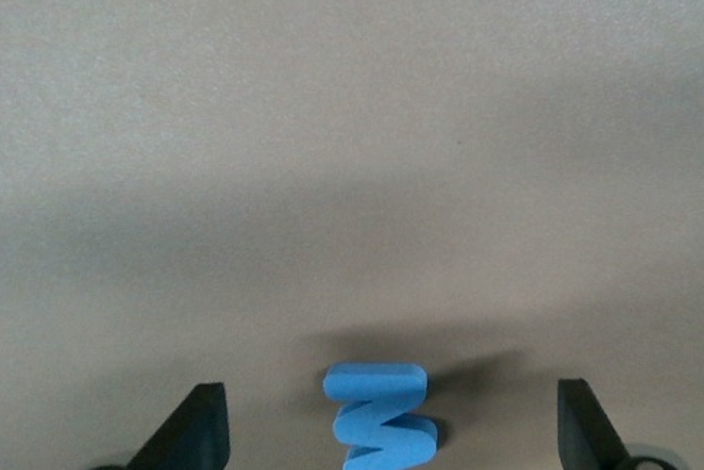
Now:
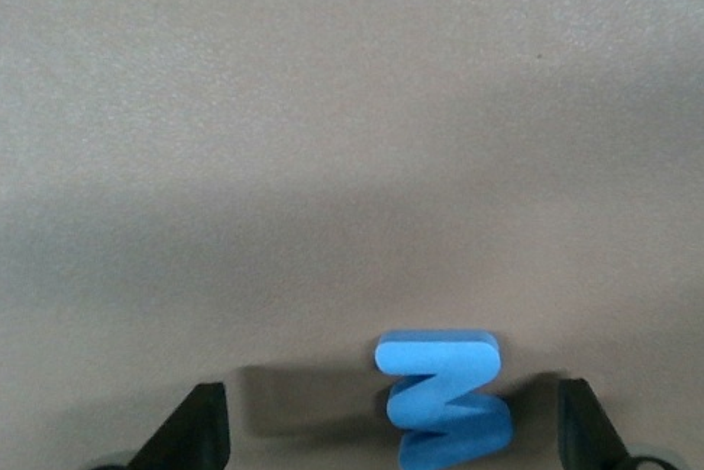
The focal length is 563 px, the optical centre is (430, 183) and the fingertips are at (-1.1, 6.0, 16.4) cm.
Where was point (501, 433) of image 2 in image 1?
[428, 448]
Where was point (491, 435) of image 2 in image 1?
[420, 450]
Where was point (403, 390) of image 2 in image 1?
[346, 413]
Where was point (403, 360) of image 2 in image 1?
[345, 389]
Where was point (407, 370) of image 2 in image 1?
[349, 397]
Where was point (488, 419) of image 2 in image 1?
[418, 437]
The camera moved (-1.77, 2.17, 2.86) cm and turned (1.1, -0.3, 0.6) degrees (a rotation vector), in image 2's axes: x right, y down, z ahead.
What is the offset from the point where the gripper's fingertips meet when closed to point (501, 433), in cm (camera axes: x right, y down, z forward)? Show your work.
Same point in image 1: (428, 448)
Lens distortion: small
Corrected for the turn = (428, 448) rotated by (-1.1, 0.3, -0.6) degrees = (434, 461)
Shift in x = 434 − 501 = -67 px
Pixels from centre = 434 − 430 = 4 px
Depth = (focal length × move right − pixels from centre × move ahead) ÷ shift = (563 × (-1.77) − 4 × 2.86) ÷ (-67) = (-996.51 − 11.44) ÷ (-67) = -1007.95 ÷ (-67) = 15.0 cm
Right of the camera = (x − centre x) × depth ÷ focal length = (501 − 430) × 15.0 ÷ 563 = 1.9 cm
Down from the camera = (y − centre y) × depth ÷ focal length = (433 − 183) × 15.0 ÷ 563 = 6.7 cm
Offset = (right, down, depth) − fingertips = (1.9, 6.7, 15.0) − (-1.1, 6.0, 16.4) = (3.0, 0.7, -1.4) cm
Would the fingertips close on that exact spot? maybe
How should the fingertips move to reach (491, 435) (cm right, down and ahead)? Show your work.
Same point in image 1: (420, 450)
Lens distortion: small
Corrected for the turn = (420, 450) rotated by (-1.1, 0.3, -0.6) degrees = (426, 463)
Shift in x = 426 − 491 = -65 px
Pixels from centre = 426 − 430 = -4 px
Depth = (focal length × move right − pixels from centre × move ahead) ÷ shift = (563 × (-1.77) − (-4) × 2.86) ÷ (-65) = (-996.51 − (-11.44)) ÷ (-65) = -985.07 ÷ (-65) = 15.2 cm
Right of the camera = (x − centre x) × depth ÷ focal length = (491 − 430) × 15.2 ÷ 563 = 1.6 cm
Down from the camera = (y − centre y) × depth ÷ focal length = (435 − 183) × 15.2 ÷ 563 = 6.8 cm
Offset = (right, down, depth) − fingertips = (1.6, 6.8, 15.2) − (-1.1, 6.0, 16.4) = (2.7, 0.8, -1.2) cm
Would the fingertips close on that exact spot? maybe
